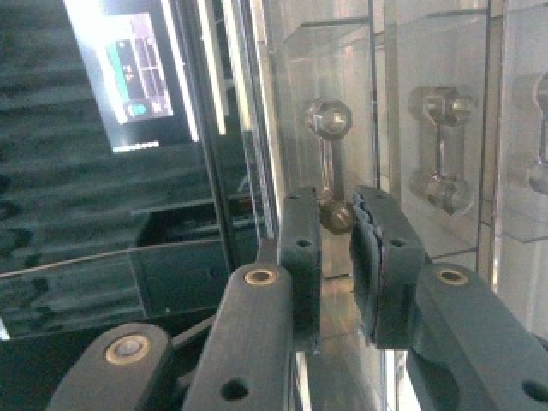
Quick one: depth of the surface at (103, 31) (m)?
The surface at (103, 31) sits about 1.44 m away.
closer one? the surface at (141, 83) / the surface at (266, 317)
the surface at (266, 317)
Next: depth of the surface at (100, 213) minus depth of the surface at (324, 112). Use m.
It's 1.80 m farther away.
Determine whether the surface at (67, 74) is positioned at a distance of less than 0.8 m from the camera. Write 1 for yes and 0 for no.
0
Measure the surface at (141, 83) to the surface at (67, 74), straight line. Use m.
Close to 0.41 m.
